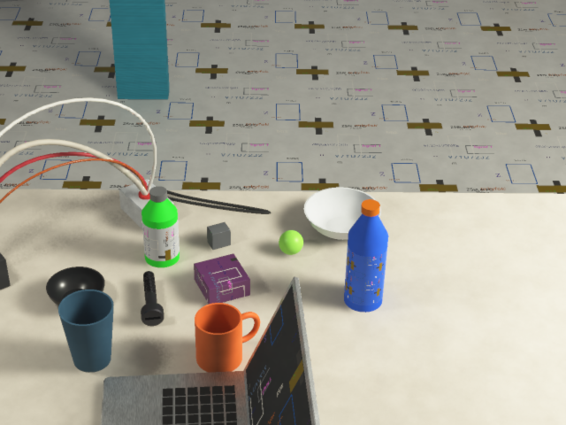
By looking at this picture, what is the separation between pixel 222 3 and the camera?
4.404 m

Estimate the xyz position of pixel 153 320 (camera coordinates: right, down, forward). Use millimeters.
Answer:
(-215, 179, 1773)

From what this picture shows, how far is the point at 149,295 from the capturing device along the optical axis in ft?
5.911

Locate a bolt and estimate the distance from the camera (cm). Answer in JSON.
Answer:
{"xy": [151, 305], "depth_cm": 176.6}

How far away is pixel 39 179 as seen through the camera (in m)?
3.358

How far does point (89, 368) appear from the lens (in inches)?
66.39

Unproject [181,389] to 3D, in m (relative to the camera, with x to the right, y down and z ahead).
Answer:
(-0.156, 0.272, 1.649)

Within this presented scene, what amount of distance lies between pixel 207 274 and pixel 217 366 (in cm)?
20.3

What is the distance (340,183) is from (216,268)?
5.120 ft

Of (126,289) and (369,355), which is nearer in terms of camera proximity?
(369,355)

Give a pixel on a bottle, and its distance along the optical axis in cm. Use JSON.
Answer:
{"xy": [366, 260], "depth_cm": 175.4}

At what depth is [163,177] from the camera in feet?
11.084

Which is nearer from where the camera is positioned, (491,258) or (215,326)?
(215,326)

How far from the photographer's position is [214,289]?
1.806 meters

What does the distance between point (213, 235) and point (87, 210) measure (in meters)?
0.275

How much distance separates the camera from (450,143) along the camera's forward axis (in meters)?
3.569

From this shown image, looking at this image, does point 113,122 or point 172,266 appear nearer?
point 172,266

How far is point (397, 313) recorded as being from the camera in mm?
1818

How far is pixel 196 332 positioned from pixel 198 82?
2.303 metres
